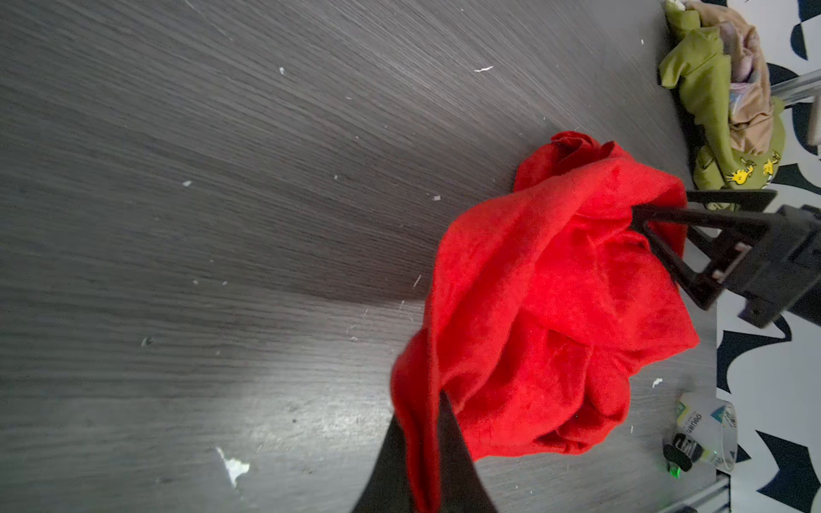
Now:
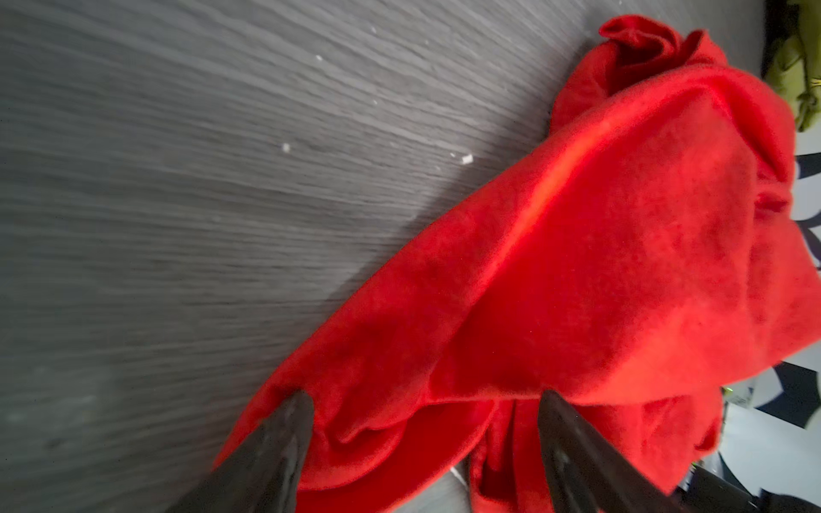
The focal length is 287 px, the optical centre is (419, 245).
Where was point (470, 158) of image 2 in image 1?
[438, 197]
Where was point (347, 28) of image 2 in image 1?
[372, 125]
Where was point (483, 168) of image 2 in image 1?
[447, 204]
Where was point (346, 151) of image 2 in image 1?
[366, 183]
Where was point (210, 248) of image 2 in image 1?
[293, 220]
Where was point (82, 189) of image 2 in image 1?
[249, 183]
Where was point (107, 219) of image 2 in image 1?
[255, 198]
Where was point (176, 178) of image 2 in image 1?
[285, 184]
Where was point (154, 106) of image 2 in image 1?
[283, 152]
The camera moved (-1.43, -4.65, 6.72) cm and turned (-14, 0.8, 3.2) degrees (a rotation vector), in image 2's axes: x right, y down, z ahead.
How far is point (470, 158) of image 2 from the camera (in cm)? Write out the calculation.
Match in image 1: (438, 197)
Lens distortion: small
Without the rotation = (438, 197) rotated by (14, -0.8, -3.2) degrees = (430, 119)
Parallax in x = 430 − 470 = -40 px
Pixels from centre = 430 − 419 = 11 px
Depth = (focal length × move right − pixels from centre × move ahead) ÷ parallax = (287 × (-1.43) − 11 × 6.72) ÷ (-40) = (-410.41 − 73.92) ÷ (-40) = -484.33 ÷ (-40) = 12.1 cm
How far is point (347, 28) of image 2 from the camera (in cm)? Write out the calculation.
Match in image 1: (372, 125)
Lens distortion: small, but non-square pixels can throw off triangulation
Depth by eye ≈ 9.0 cm
